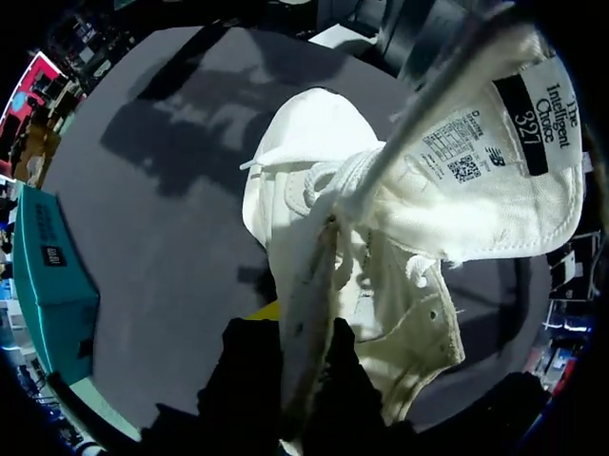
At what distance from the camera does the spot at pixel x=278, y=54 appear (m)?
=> 0.262 meters
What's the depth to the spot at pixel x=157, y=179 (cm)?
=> 22.8 centimeters
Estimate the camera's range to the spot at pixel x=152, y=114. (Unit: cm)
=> 24.5 centimeters
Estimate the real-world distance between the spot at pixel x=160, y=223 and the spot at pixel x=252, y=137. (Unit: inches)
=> 6.5 inches
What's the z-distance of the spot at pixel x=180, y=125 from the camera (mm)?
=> 240 millimeters
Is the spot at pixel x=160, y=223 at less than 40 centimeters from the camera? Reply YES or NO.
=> YES
